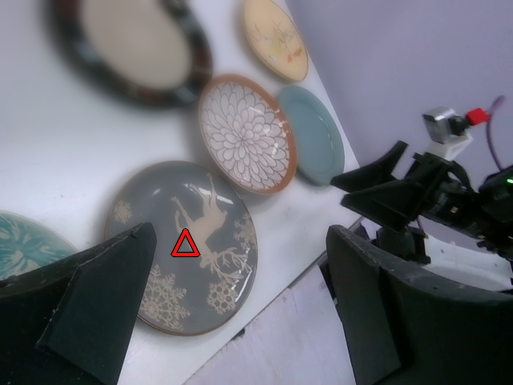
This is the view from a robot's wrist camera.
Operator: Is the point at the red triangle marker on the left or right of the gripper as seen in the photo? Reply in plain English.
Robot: To line up with the point at the red triangle marker, the gripper must shift left.
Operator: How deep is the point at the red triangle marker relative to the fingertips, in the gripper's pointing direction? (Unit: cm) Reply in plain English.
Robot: For the fingertips to be even with the point at the red triangle marker, the arm must advance 12.6 cm.
